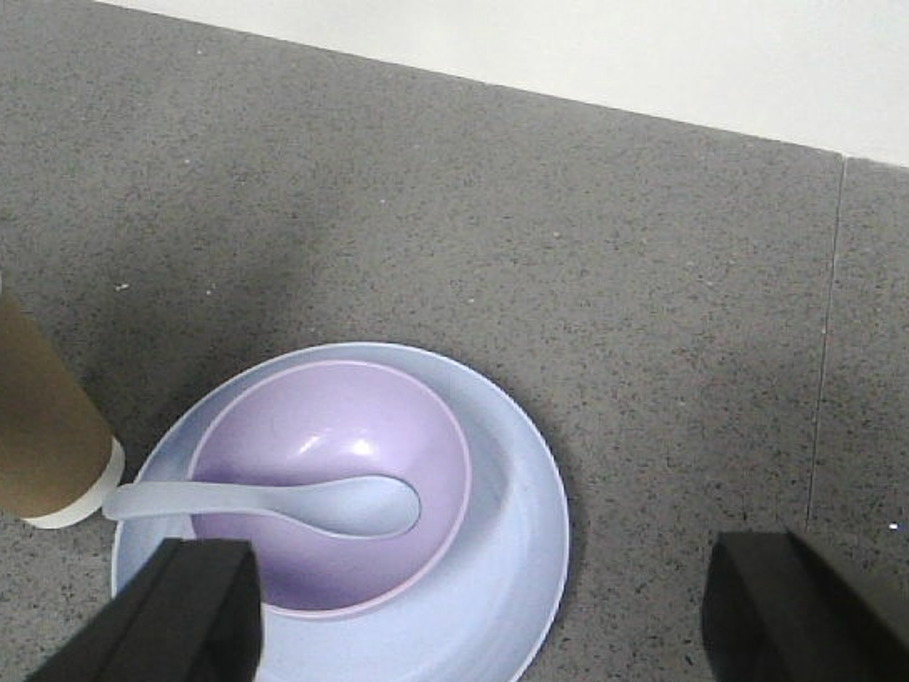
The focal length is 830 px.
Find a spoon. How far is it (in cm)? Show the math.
Location: (359, 507)
Edge pixels: (104, 506), (419, 506)
Size in the image = 419 - 104 = 315 px
True size ≈ 14.7 cm
Depth = focal length · true size / size in the image = 830 · 14.7 / 315 = 38.7 cm
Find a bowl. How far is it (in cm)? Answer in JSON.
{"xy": [326, 421], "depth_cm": 43.7}
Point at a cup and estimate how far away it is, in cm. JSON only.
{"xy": [37, 451], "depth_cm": 36.3}
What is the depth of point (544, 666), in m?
0.39
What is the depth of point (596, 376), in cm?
49.0
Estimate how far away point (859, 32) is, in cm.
53.0
